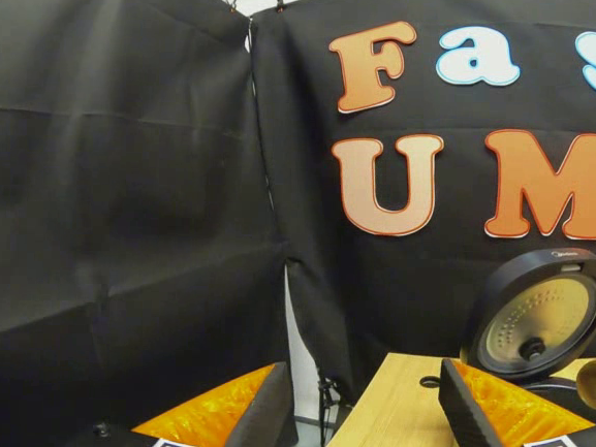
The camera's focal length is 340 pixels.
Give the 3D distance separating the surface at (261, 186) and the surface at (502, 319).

80.2 cm

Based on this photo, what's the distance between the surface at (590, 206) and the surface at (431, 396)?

64.9 cm

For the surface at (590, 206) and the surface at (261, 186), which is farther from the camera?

the surface at (261, 186)

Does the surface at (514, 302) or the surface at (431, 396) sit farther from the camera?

the surface at (431, 396)

